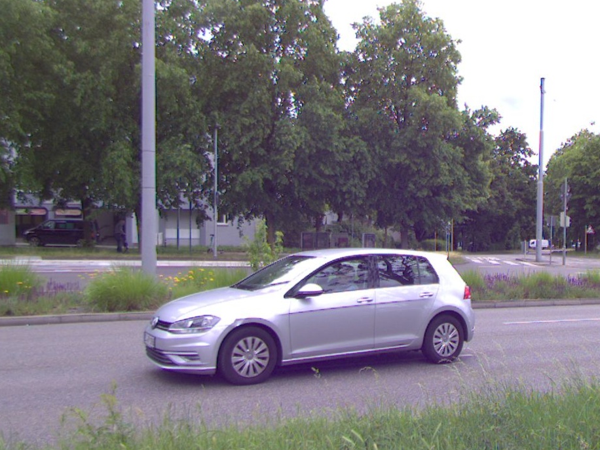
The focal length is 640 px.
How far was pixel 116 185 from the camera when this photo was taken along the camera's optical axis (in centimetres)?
3053

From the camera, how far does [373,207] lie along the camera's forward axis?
3937 cm

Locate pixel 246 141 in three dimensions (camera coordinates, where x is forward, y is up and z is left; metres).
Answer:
(32.50, 3.88, 2.46)

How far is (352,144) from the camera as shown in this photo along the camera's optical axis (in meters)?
33.2

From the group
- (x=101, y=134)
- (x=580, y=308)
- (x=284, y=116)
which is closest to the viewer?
(x=580, y=308)

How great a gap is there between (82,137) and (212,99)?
6.21 m

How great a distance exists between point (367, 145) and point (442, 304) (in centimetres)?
2669

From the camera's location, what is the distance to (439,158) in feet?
108

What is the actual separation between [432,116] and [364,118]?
386 cm

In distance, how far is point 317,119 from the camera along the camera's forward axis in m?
32.2

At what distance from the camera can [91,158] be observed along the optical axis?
3388 cm

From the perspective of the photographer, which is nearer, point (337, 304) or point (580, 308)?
point (337, 304)

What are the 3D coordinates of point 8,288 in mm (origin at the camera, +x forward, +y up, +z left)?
(13555, -1201, 5545)

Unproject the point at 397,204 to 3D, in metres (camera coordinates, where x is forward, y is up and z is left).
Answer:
(34.97, 1.11, -5.40)

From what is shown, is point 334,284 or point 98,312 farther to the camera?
point 98,312

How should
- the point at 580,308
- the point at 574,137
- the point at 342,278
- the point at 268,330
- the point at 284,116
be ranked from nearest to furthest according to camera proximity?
1. the point at 268,330
2. the point at 342,278
3. the point at 580,308
4. the point at 284,116
5. the point at 574,137

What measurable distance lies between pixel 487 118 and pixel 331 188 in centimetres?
979

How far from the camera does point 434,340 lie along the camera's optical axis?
811cm

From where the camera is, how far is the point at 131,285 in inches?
543

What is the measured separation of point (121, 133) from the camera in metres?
31.7

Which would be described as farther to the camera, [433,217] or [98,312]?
[433,217]

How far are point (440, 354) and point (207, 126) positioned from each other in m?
26.8

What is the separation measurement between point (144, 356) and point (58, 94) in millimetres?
27588
